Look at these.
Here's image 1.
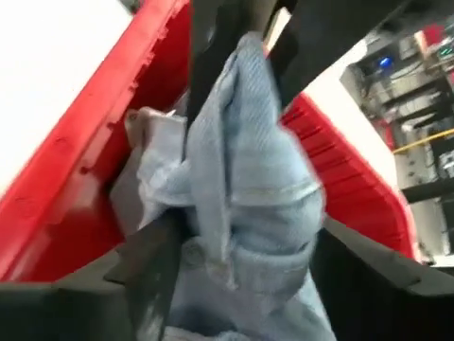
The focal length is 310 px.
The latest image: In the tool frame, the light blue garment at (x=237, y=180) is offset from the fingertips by 0.4 cm left, 2.3 cm up and 1.6 cm back.
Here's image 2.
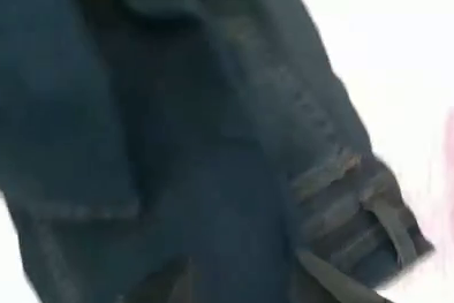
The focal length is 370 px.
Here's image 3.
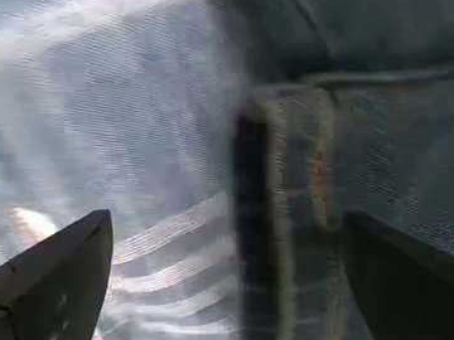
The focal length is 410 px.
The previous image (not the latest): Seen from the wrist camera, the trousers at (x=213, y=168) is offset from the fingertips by 0.3 cm left.
